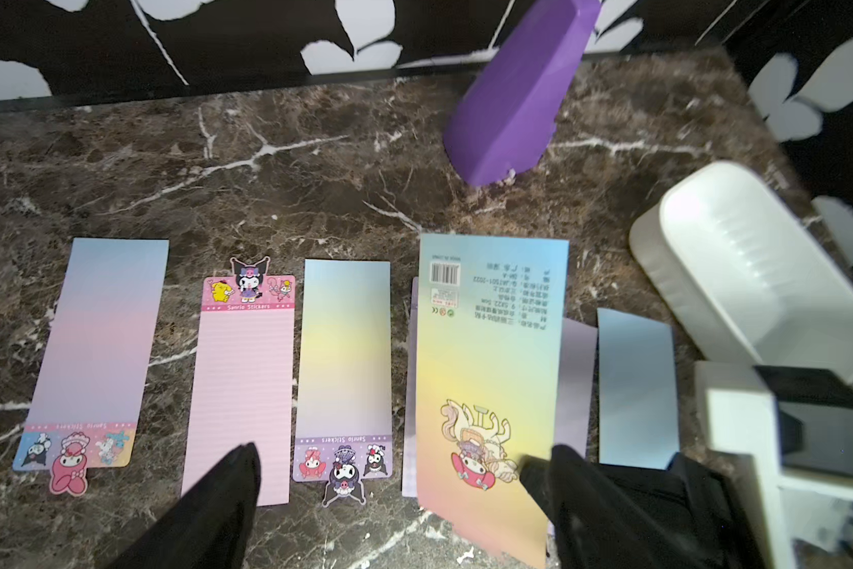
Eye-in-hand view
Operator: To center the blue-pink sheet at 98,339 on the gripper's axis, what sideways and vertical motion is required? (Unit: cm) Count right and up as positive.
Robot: (-29.2, -12.5)
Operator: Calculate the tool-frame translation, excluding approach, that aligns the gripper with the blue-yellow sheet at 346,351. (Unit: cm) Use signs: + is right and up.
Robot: (-5.1, -15.1)
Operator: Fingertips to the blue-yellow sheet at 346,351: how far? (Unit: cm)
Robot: 27.5
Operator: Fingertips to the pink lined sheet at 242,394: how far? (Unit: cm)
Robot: 29.5
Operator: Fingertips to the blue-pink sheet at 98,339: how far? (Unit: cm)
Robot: 38.1
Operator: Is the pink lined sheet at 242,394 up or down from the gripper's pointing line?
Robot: down
